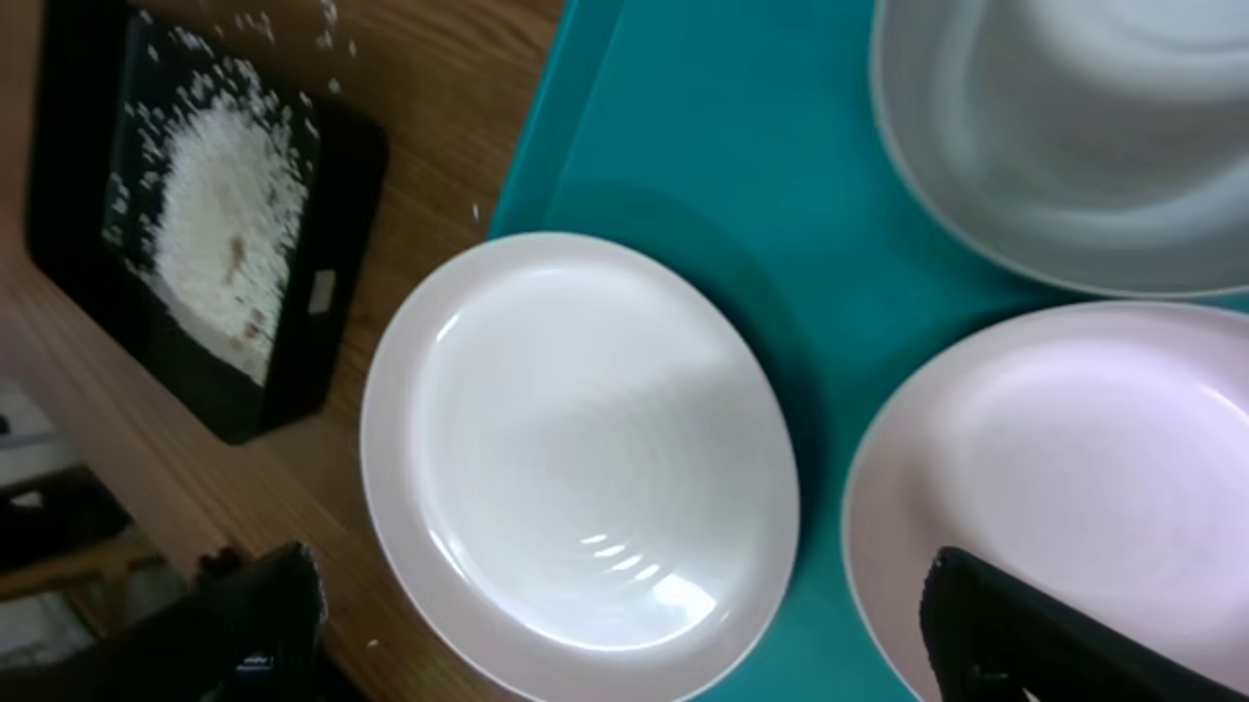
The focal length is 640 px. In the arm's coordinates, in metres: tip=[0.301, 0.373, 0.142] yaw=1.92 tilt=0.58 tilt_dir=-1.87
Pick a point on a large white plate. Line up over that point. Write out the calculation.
Large white plate: pixel (582, 478)
Going straight down, the gripper lands at: (808, 416)
Offset right in the picture ≈ -0.089 m
Offset up in the picture ≈ -0.034 m
Picture right, in the arm's axes = (cos(yaw), sin(yaw)) = (cos(1.92), sin(1.92)) = (-0.342, 0.940)
Picture up, in the arm's axes = (-sin(yaw), cos(yaw)) = (-0.940, -0.342)
Move = offset right × picture right + offset up × picture up = -0.089 × (-0.342, 0.940) + (-0.034) × (-0.940, -0.342) = (0.062, -0.072) m
Goal = tip + move = (0.301, 0.373) + (0.062, -0.072) = (0.363, 0.301) m
Length of the move = √(0.062² + (-0.072)²) = 0.095 m
Lined up to begin with (within 0.02 m)? 0.095 ≥ 0.02, so no
